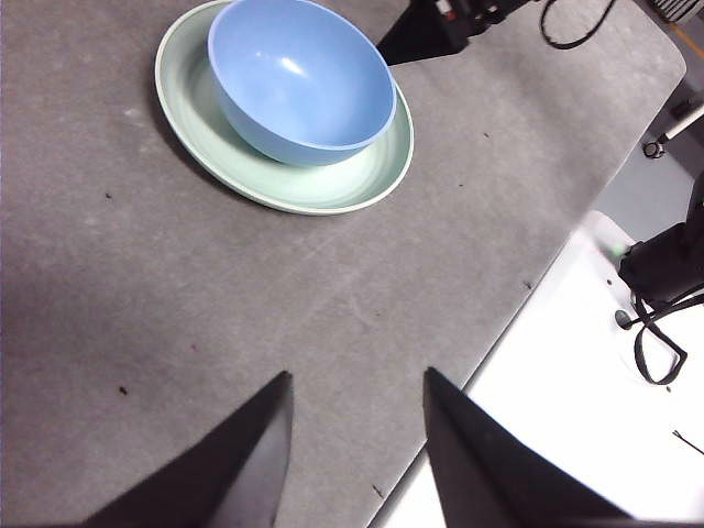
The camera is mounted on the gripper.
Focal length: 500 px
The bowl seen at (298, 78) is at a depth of 41.0 cm.
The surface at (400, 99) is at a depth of 43.7 cm.
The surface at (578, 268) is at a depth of 47.2 cm.
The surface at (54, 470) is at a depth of 24.6 cm.
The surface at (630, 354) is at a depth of 45.2 cm.
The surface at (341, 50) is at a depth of 40.0 cm.
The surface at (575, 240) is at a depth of 48.9 cm.
